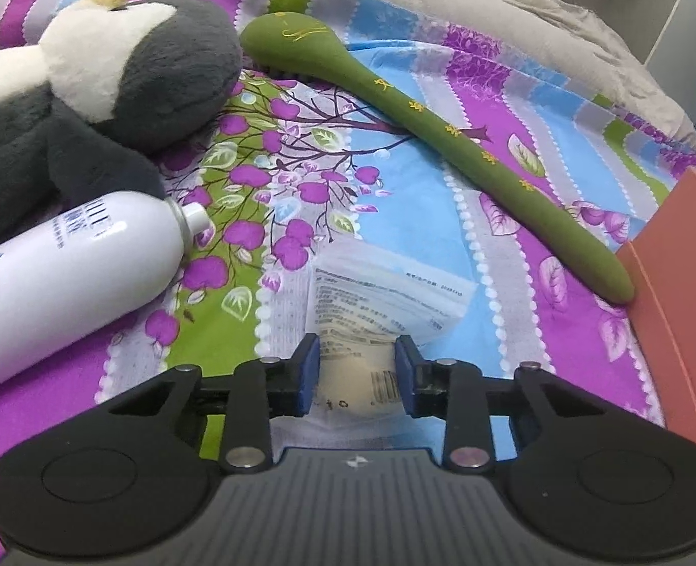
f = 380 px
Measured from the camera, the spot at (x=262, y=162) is 9.7 inches away.
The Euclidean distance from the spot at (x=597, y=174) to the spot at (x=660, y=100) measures 19.7 inches.
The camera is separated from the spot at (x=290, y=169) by 9.8 inches.
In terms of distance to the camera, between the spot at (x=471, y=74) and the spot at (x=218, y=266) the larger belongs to the spot at (x=471, y=74).
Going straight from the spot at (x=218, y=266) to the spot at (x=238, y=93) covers 6.4 inches.
